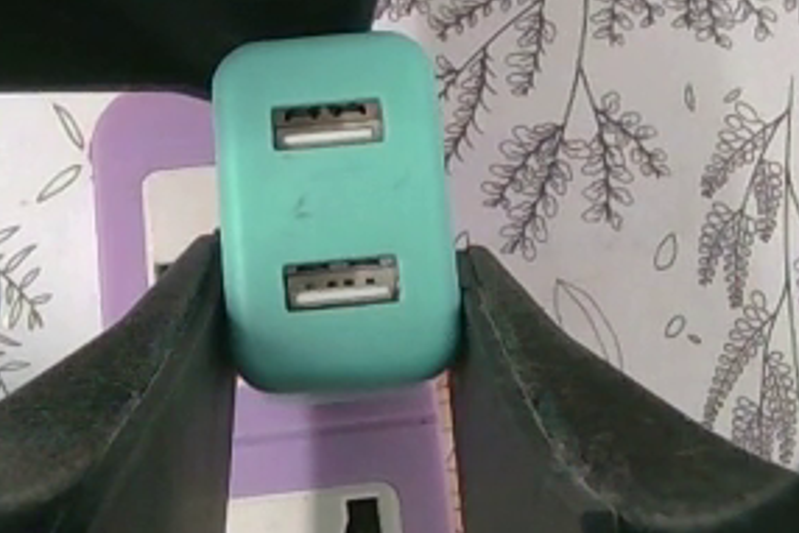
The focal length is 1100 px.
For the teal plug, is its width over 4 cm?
nope

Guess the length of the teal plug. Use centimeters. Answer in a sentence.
The estimate for the length of the teal plug is 4.0 cm.

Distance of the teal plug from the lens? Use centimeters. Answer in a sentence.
The camera's distance to the teal plug comes out to 12.1 cm.

